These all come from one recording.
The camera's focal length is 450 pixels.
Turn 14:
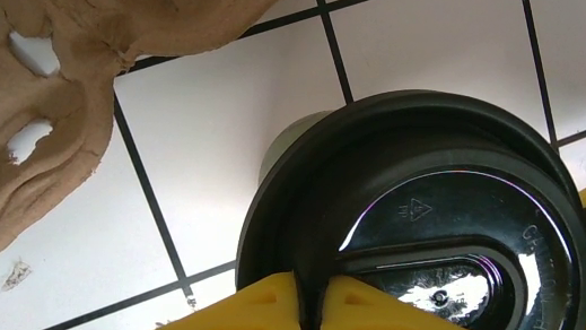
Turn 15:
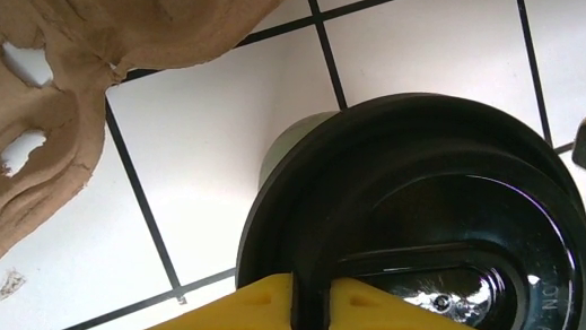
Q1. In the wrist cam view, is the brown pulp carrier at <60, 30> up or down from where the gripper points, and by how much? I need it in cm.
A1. 3.9cm up

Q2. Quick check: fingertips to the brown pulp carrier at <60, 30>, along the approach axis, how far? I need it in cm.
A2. ~7.2cm

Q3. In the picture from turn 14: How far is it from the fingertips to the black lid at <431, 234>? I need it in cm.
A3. ~2.8cm

